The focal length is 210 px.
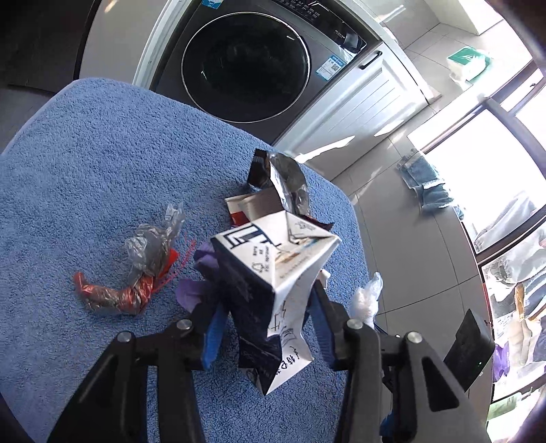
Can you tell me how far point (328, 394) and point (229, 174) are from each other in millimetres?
303

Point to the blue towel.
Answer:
[85,170]

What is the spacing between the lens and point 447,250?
1.717 ft

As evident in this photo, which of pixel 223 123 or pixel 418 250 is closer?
pixel 223 123

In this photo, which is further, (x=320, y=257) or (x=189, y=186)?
(x=189, y=186)

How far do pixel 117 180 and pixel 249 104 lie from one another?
0.73 meters

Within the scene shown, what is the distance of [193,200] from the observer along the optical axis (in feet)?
0.68

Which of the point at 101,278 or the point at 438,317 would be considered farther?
the point at 438,317

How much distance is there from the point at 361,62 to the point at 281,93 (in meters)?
0.36

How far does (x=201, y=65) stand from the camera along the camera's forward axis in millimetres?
571

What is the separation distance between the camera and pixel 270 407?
0.15 meters

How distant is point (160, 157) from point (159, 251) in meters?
0.13

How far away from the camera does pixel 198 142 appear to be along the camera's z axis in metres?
0.25

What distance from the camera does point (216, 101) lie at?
0.71 metres

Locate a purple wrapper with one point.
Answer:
(191, 293)

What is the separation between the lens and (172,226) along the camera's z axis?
145 millimetres

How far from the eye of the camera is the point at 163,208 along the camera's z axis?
0.599 feet

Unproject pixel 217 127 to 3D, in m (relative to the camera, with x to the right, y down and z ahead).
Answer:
(-0.080, -0.156, 0.284)

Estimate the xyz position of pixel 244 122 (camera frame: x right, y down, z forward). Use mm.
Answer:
(-108, -455, 799)
